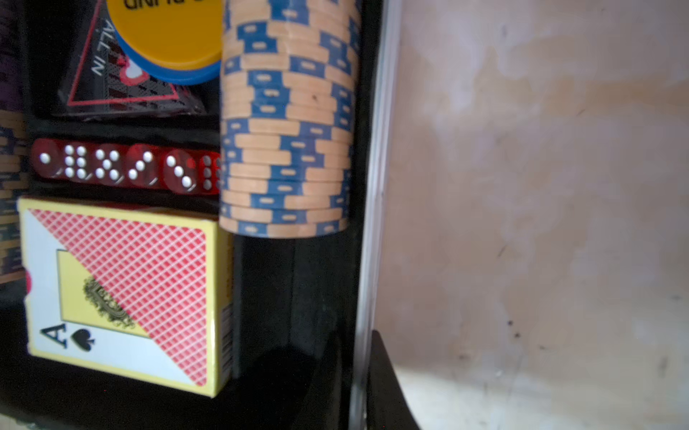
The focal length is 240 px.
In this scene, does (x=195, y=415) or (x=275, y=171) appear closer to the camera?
(x=275, y=171)

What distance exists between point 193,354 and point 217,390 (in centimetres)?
1.6

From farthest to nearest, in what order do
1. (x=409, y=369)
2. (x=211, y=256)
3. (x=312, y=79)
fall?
(x=409, y=369) → (x=211, y=256) → (x=312, y=79)

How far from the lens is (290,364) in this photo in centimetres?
9.8

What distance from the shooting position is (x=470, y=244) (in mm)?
96

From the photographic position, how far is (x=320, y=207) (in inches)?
2.67

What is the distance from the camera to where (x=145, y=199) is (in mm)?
97

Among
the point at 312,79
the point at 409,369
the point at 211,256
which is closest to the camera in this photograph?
the point at 312,79

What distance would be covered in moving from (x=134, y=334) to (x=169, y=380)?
0.021 m

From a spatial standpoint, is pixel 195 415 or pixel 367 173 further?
pixel 195 415

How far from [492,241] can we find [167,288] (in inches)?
4.83

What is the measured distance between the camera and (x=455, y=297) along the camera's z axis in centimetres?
9.8

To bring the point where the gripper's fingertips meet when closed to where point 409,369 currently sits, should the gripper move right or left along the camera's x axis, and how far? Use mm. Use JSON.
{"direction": "right", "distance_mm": 28}

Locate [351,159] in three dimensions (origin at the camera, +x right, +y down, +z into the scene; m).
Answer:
(0.003, -0.016, 0.076)

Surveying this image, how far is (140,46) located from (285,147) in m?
0.065

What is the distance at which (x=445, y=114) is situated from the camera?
9.3cm

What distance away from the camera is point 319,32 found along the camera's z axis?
6.1 centimetres

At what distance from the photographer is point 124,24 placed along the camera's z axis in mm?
80

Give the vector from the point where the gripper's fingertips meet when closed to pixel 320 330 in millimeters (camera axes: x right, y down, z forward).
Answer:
(-10, -7, 0)

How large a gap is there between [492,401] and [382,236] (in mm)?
78

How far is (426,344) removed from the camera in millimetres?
102

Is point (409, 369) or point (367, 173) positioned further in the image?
point (409, 369)

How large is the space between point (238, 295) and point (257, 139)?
6.3 cm

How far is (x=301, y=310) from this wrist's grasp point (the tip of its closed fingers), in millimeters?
23

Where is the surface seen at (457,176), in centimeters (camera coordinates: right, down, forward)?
(4.5, -1.3, 9.5)

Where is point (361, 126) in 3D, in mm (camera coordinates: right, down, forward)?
(6, -27, 81)

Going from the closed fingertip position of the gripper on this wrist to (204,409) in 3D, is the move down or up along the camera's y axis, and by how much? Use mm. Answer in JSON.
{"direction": "down", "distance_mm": 23}
